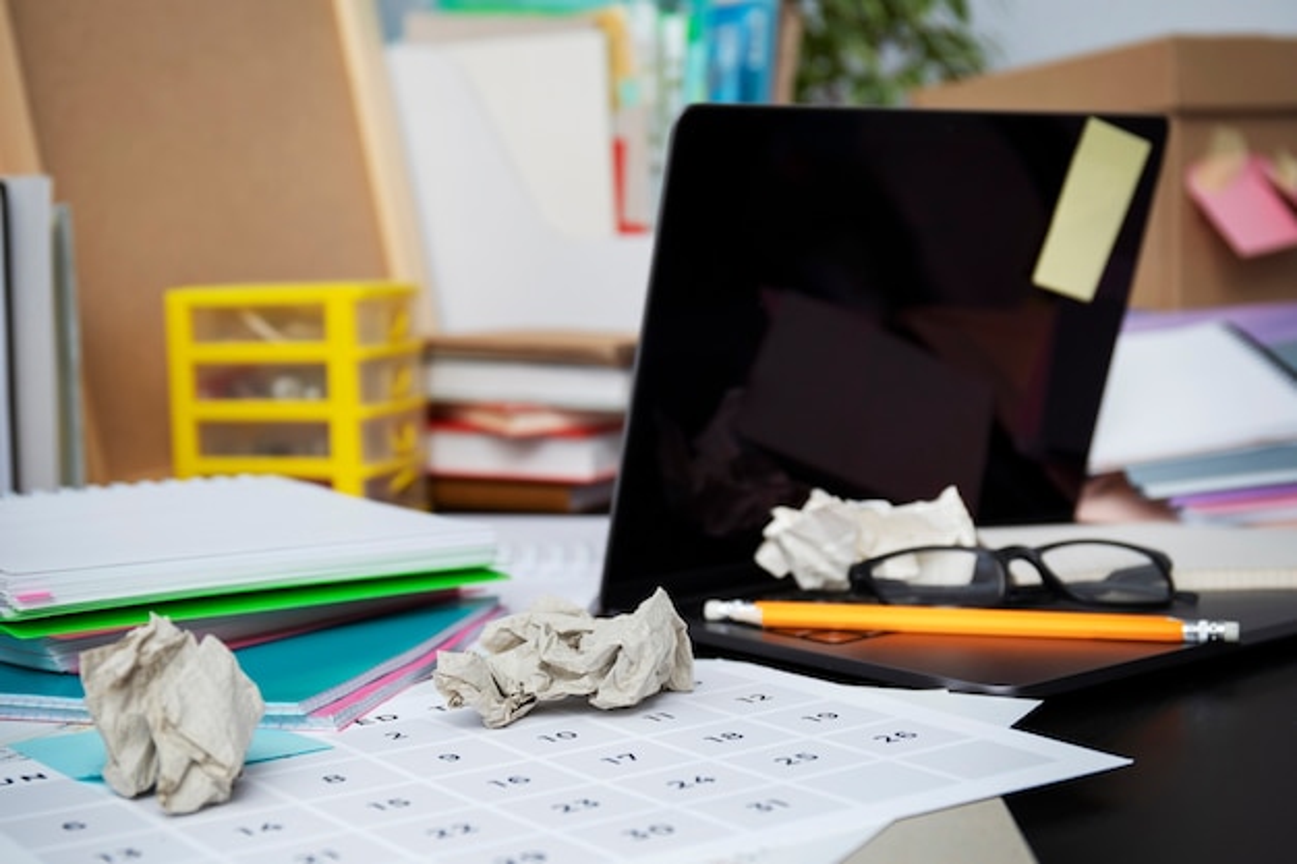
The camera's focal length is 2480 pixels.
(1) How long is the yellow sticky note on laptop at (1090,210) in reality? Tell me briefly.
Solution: Estimated 74 millimetres.
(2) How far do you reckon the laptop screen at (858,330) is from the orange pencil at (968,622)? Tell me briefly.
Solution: Around 165 millimetres.
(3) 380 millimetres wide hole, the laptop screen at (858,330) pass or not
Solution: yes
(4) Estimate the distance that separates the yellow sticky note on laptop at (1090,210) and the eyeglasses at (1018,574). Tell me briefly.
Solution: 192 millimetres
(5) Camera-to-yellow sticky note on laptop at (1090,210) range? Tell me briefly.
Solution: 1048 millimetres, roughly.
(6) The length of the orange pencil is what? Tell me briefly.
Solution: Approximately 188 millimetres.
